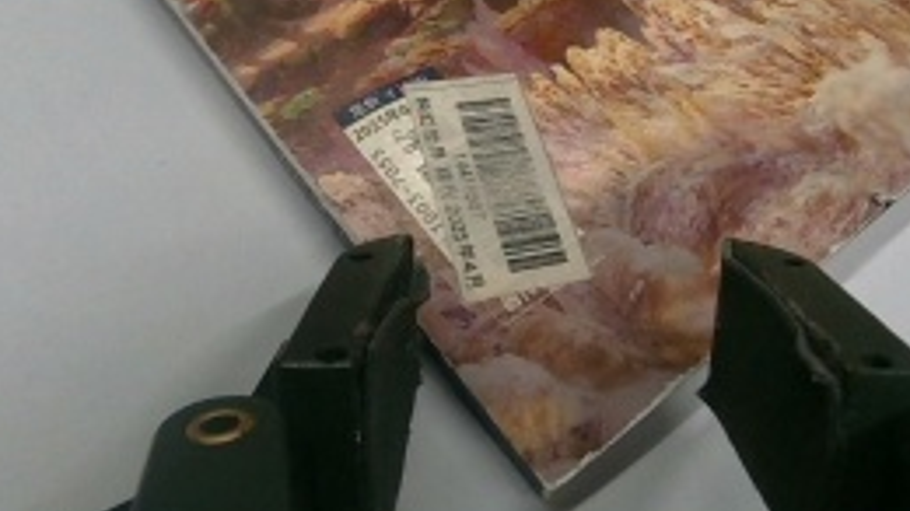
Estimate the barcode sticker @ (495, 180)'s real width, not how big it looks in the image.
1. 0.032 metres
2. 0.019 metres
2.
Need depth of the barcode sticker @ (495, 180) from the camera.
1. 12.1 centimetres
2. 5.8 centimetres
1.
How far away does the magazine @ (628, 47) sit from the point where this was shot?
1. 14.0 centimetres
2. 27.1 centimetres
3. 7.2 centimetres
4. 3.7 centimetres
1.
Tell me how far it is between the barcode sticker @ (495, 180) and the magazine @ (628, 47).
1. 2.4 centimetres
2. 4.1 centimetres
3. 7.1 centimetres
2.
